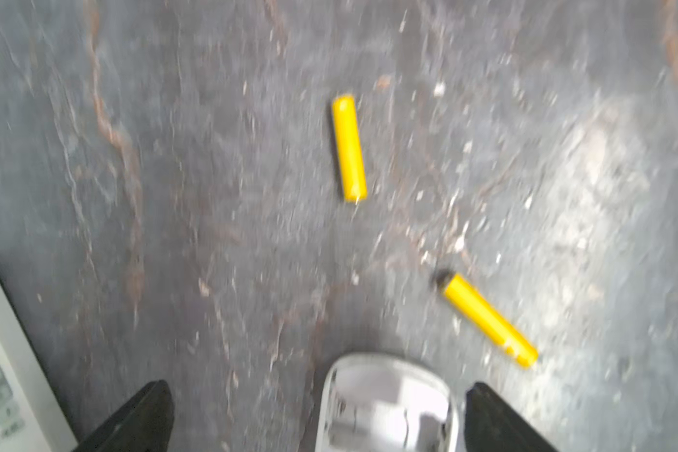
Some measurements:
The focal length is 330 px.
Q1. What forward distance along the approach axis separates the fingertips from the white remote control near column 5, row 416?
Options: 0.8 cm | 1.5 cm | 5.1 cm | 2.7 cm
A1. 5.1 cm

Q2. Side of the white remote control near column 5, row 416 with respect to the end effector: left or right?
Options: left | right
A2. left

